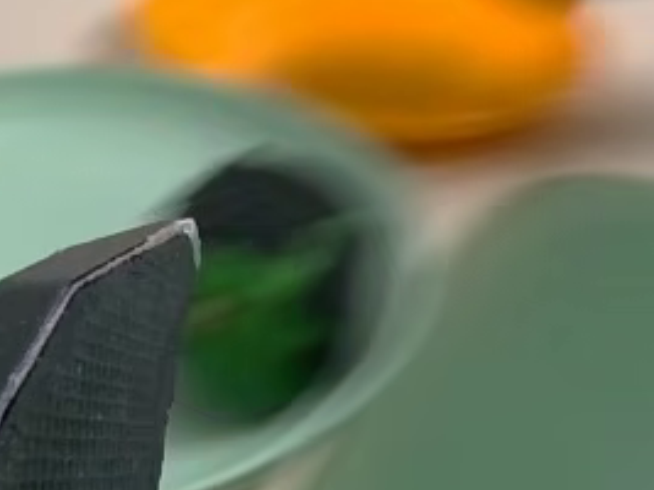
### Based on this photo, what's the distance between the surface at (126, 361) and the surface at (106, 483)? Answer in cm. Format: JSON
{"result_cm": 1.0}

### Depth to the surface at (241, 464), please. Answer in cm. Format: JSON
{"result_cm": 22.7}

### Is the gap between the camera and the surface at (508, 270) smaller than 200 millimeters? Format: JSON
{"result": false}

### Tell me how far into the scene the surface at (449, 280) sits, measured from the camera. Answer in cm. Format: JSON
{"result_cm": 29.0}

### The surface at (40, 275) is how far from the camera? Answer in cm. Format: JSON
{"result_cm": 8.2}

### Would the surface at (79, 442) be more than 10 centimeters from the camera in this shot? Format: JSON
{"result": false}

